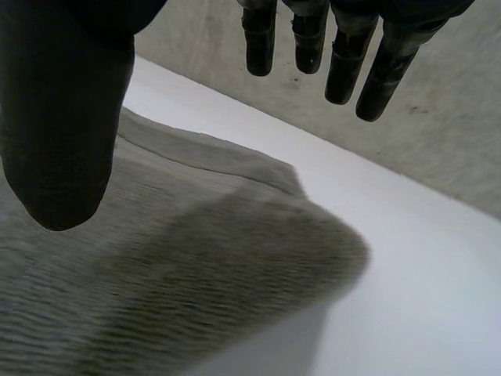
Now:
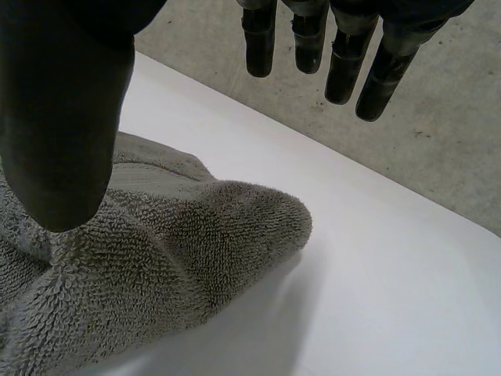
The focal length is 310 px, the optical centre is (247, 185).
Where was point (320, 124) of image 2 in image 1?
[296, 104]
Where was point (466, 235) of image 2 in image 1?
[478, 230]
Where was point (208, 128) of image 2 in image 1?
[147, 113]
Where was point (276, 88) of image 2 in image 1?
[242, 64]
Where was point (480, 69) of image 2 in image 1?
[487, 23]
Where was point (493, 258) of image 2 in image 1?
out of view
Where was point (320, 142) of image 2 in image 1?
[297, 127]
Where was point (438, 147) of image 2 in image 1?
[438, 124]
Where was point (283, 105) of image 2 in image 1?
[252, 84]
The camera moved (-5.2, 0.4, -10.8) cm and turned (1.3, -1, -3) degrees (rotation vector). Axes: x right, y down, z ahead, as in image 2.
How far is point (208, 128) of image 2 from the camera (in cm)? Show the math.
In image 1: (147, 113)
Lens distortion: small
With the camera's turn undone = (147, 113) rotated by (-1.3, 1, 3) degrees = (157, 116)
Shift in x = 157 - 208 = -51 px
Pixels from centre = 157 - 247 = -90 px
Depth = (focal length * move right - pixels from centre * move ahead) / shift = (310 * (-5.2) - (-90) * (-10.8)) / (-51) = (-1612 - 972) / (-51) = -2584 / (-51) = 50.7 cm
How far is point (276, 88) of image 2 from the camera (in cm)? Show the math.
In image 1: (242, 64)
Lens distortion: small
With the camera's turn undone = (242, 64) rotated by (-1.3, 1, 3) degrees = (254, 72)
Shift in x = 254 - 276 = -22 px
Pixels from centre = 254 - 247 = 7 px
Depth = (focal length * move right - pixels from centre * move ahead) / shift = (310 * (-5.2) - 7 * (-10.8)) / (-22) = (-1612 - (-75.6)) / (-22) = -1536.4 / (-22) = 69.8 cm
